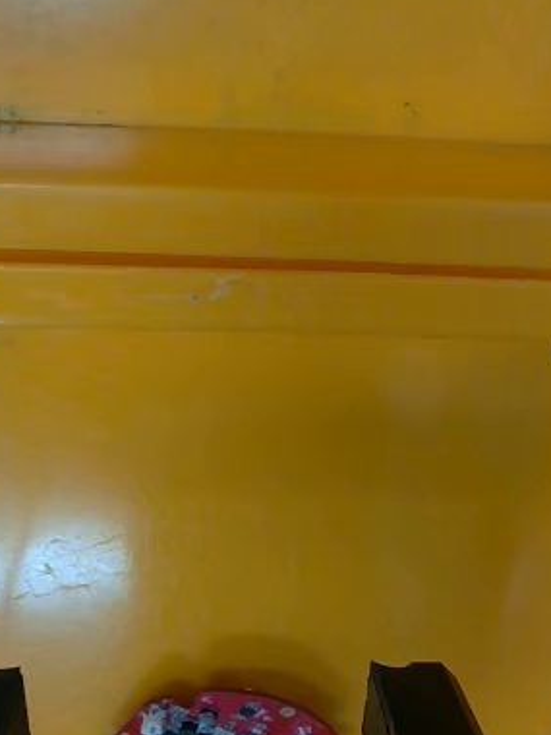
Input: Depth reading at point x=550, y=151, in centimetres? No need to be exact.
Output: 23 centimetres
Input: Depth of point x=163, y=538 from the viewer, in centimetres? No need to be exact.
Output: 27 centimetres
Input: Which of these two is further from the camera: point x=492, y=695, point x=217, y=403?
Output: Point x=492, y=695
Input: Point x=296, y=128 is less than 9.2 centimetres from camera, true? Answer yes or no.
Output: No
Input: Compute the depth of point x=379, y=283 in camera coordinates. I need it in centimetres. No need to be exact.
Output: 17 centimetres
Input: What's the depth of point x=103, y=95 in this frame, in centimetres? No need to be exact.
Output: 21 centimetres
